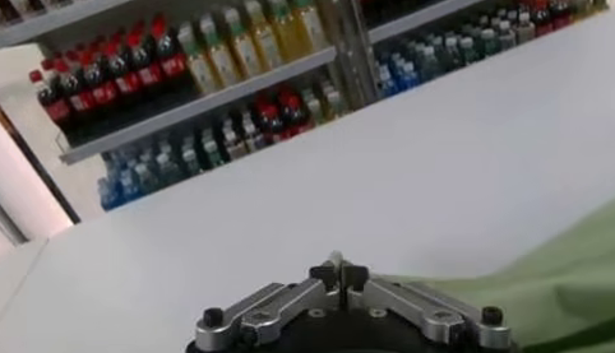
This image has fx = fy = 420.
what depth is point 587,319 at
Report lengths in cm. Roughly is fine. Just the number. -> 26
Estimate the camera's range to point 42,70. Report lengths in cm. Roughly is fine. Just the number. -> 123
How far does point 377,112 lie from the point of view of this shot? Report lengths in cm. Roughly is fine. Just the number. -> 61
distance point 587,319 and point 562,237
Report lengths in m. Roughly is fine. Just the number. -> 0.08
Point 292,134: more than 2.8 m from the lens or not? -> no
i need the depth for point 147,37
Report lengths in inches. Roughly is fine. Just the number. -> 47
